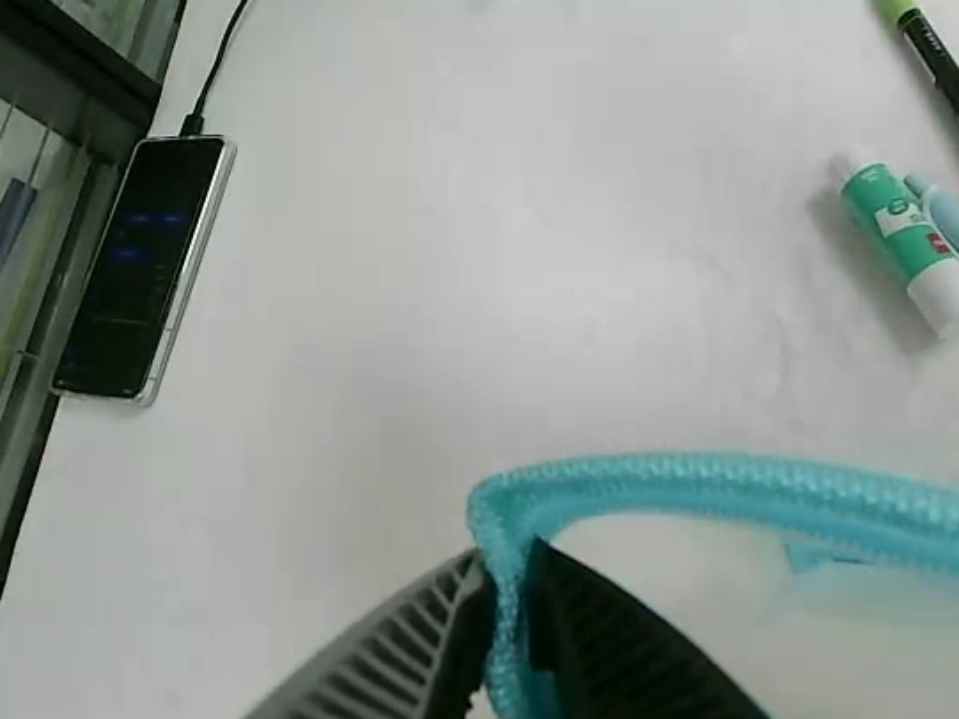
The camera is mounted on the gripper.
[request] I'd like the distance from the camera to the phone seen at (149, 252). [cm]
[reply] 34.5 cm
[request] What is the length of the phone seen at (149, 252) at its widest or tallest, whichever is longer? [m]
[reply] 0.116 m
